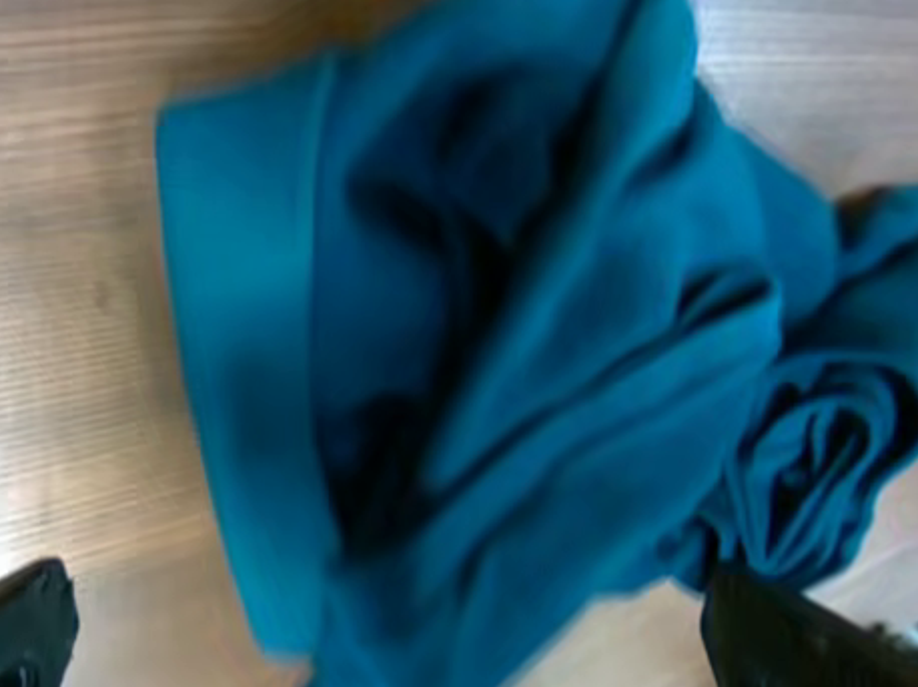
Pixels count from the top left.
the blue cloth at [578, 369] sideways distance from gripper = 5.2 centimeters right.
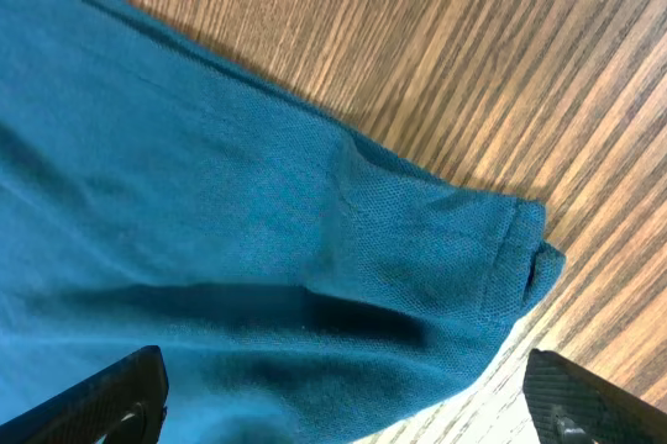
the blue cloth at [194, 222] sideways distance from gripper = 7.3 centimeters left.
